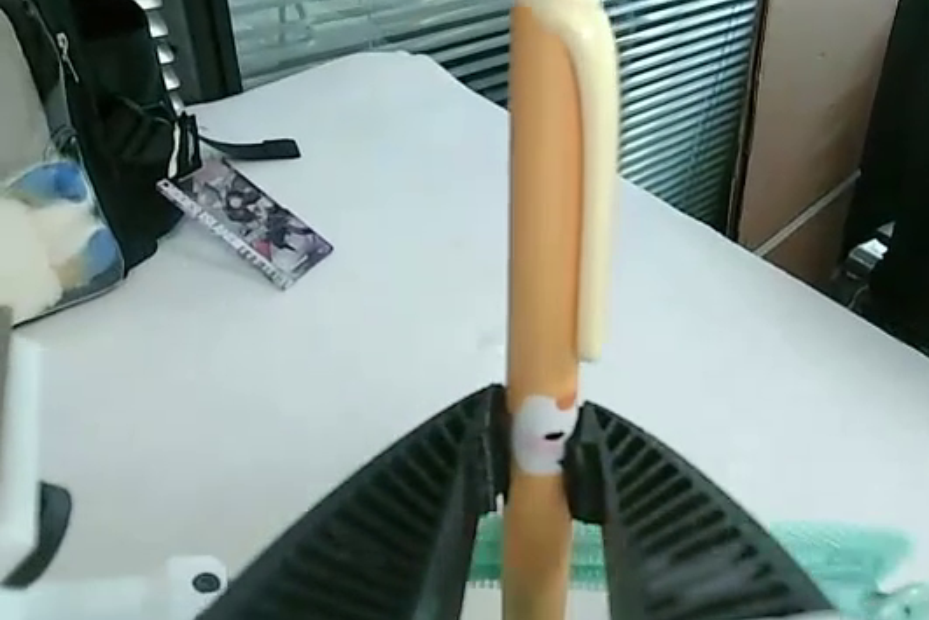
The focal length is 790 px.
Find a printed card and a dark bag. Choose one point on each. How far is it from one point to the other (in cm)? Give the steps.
Printed card: pixel (245, 226), depth ≈ 50.3 cm
Dark bag: pixel (88, 130), depth ≈ 42.3 cm
Difference across the image ≈ 6.8 cm
Depth difference = 50.3 − 42.3 = 8.0 cm
Distance = √(difference across the image² + depth difference²) = √(6.8² + 8.0²) = 10.5 cm
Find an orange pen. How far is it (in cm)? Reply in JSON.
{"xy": [543, 183], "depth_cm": 11.4}
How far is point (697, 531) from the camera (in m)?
0.10
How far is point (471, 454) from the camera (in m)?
0.11
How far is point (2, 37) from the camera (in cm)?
37.1
